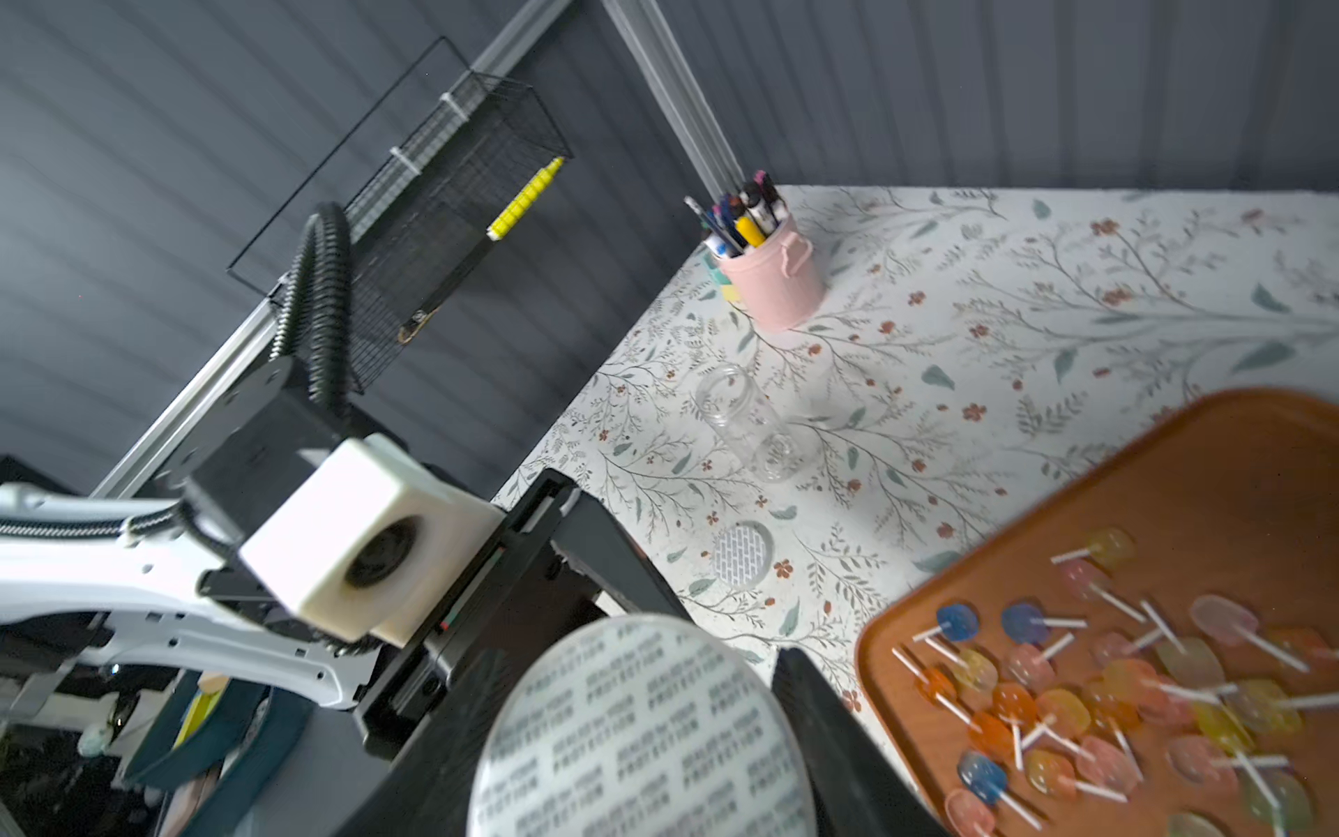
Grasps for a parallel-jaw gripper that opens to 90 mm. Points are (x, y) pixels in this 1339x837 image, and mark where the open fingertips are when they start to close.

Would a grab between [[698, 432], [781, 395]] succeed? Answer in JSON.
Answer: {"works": true}

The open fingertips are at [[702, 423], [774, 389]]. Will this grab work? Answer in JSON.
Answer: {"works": true}

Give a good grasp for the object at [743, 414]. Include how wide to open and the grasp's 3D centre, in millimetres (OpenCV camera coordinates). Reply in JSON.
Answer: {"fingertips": [[704, 435], [766, 379]], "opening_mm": 75, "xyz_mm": [80, -3, 436]}

